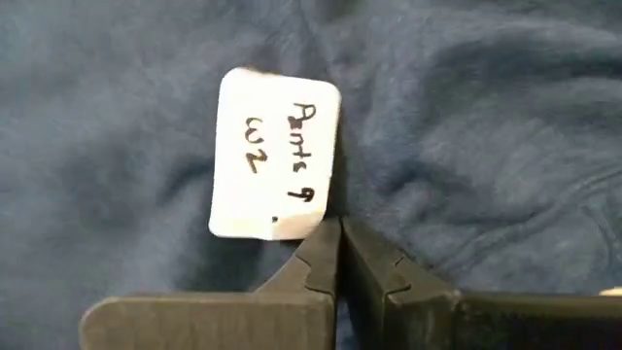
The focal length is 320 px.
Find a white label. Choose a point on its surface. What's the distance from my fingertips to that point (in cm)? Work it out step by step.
Where the fingertips would meet: pixel (342, 232), depth ~ 11.0 cm
White label: pixel (277, 121), depth ~ 9.0 cm
Forward = object depth - fingertip depth = 9.0 - 11.0 = -2.0 cm
Right of the fingertips ~ -2.0 cm
Down from the fingertips ~ -3.5 cm
Total distance = sqrt(forward**2 + right**2 + down**2) = sqrt((-2.0)**2 + (-2.0)**2 + (-3.5)**2) = 4.5 cm
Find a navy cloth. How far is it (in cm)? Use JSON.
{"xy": [478, 168], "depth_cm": 10.3}
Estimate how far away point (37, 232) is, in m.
0.096
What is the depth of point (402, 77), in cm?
9.8
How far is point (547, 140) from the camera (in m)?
0.103
